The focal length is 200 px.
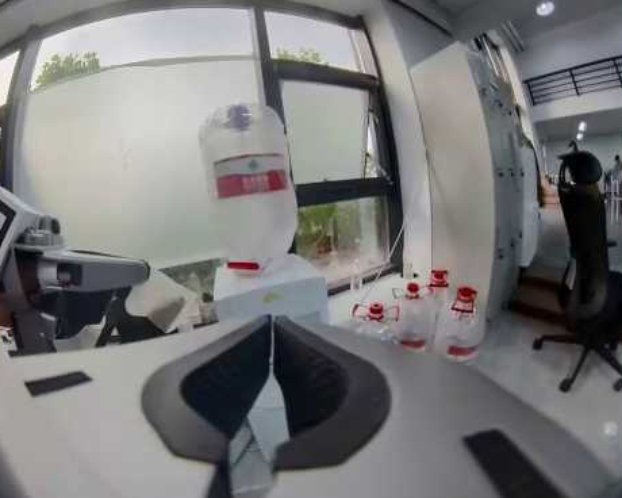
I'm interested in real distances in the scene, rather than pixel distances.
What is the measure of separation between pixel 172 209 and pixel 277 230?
78.4 centimetres

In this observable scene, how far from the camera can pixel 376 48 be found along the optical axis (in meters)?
1.144

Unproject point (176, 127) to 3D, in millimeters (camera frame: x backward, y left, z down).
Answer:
(-826, 718, -644)

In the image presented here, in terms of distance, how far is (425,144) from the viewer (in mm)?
1173

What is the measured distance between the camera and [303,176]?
4.114ft

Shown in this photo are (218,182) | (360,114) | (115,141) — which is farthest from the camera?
(360,114)

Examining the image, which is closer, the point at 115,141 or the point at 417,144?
the point at 115,141

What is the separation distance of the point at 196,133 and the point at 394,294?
1.412 metres

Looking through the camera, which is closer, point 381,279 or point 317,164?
point 317,164

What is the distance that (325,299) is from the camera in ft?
1.901

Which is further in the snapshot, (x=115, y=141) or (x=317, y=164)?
(x=317, y=164)

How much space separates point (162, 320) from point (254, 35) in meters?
1.522

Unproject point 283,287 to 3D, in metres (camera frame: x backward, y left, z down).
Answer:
(-0.514, 0.068, 0.098)

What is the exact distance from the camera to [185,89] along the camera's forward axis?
787 millimetres

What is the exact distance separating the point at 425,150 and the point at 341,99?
0.697m

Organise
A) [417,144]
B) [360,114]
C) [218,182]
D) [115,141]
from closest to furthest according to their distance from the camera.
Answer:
[218,182]
[115,141]
[417,144]
[360,114]

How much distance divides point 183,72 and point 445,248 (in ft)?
6.367

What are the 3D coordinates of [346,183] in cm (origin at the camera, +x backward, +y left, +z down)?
(-127.9, -24.0, -41.6)

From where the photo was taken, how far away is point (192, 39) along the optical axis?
71.2 cm

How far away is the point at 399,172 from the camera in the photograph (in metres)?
1.418

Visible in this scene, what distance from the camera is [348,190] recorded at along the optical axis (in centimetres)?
129.7

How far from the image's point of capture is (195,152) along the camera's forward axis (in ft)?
2.975

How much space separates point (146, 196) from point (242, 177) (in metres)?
0.811
